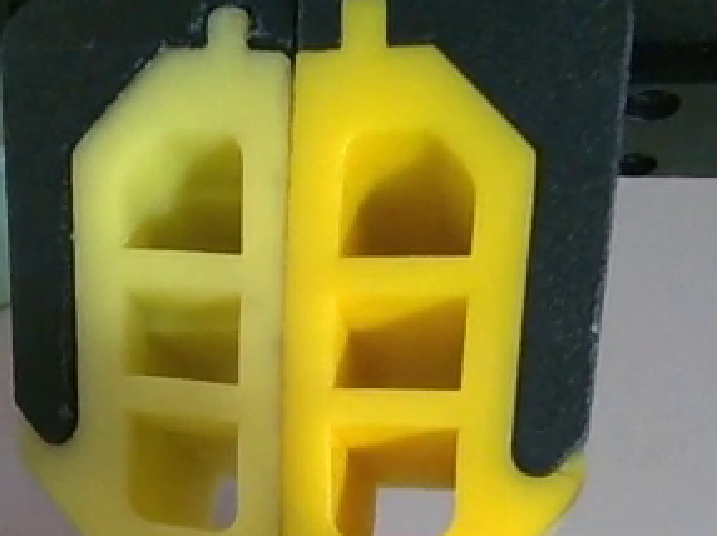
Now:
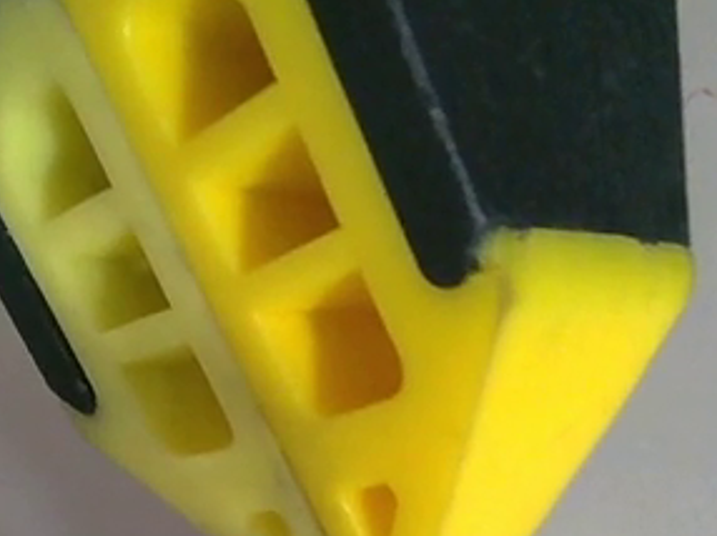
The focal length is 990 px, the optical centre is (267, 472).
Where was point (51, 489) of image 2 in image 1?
hidden
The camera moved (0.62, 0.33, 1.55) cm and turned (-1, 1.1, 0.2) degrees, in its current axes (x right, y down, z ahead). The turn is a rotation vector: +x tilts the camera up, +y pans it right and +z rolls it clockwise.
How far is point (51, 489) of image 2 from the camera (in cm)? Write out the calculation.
In image 1: hidden, so can't triangulate
Depth by eye ≈ 42.9 cm
